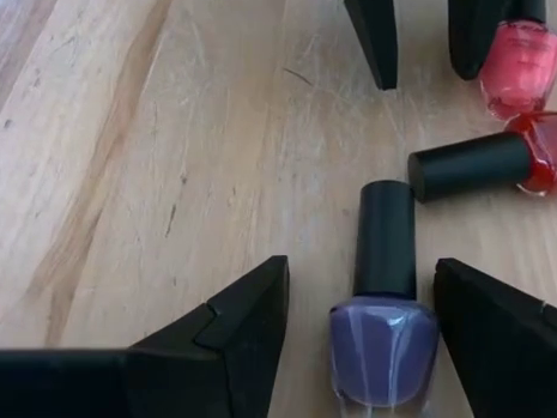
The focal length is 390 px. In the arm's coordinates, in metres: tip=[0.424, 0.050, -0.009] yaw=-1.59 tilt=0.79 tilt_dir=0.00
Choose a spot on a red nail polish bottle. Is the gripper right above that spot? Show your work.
Red nail polish bottle: pixel (520, 68)
Going straight down, the gripper lands at: (359, 270)
Gap right in the image ≈ 0.052 m
Gap up in the image ≈ 0.062 m
Image right, in the arm's axes = (cos(yaw), sin(yaw)) = (cos(-1.59), sin(-1.59)) = (-0.019, -1.000)
Image up, in the arm's axes = (-sin(yaw), cos(yaw)) = (1.000, -0.019)
Move = gap right · image right + gap up · image up = 0.052 · (-0.019, -1.000) + 0.062 · (1.000, -0.019) = (0.061, -0.053) m
New position = tip + move = (0.424, 0.050) + (0.061, -0.053) = (0.485, -0.003) m
Length of the move = √(0.061² + (-0.053)²) = 0.081 m
Lined up (within 0.02 m)? 0.081 ≥ 0.02, so no
